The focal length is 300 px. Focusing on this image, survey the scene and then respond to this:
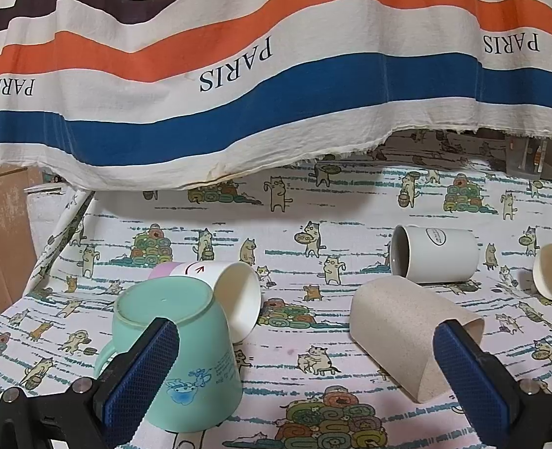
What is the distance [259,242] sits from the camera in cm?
43.6

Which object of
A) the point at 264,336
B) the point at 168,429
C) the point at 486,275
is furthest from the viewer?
the point at 486,275

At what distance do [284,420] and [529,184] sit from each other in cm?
53.5

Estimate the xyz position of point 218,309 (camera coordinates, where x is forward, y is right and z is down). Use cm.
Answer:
(19.0, -3.9, 5.5)

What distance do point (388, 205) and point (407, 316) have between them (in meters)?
0.253

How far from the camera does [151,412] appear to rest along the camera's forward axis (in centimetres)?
16.6

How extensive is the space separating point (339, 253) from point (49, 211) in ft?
1.805

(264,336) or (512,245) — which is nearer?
(264,336)

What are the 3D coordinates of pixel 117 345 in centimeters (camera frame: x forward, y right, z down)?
(16.4, -10.4, 7.6)

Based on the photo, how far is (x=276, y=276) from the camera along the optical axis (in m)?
0.414

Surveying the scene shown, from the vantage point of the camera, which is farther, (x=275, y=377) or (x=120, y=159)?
(x=120, y=159)

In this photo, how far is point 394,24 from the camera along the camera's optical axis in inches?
12.68

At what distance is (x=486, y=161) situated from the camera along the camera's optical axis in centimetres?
49.1

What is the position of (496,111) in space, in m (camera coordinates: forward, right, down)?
(0.395, 0.379, -0.204)

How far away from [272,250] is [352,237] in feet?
0.390

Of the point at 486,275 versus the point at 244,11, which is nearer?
the point at 244,11

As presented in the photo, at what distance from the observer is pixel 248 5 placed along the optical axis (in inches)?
13.81

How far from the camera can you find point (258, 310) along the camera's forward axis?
0.996ft

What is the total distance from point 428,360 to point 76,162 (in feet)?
1.628

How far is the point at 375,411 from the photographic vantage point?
0.182 metres

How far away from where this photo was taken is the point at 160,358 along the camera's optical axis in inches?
3.74

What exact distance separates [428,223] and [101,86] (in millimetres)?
531

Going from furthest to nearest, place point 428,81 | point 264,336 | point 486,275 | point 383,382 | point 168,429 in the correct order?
point 486,275 → point 428,81 → point 264,336 → point 383,382 → point 168,429
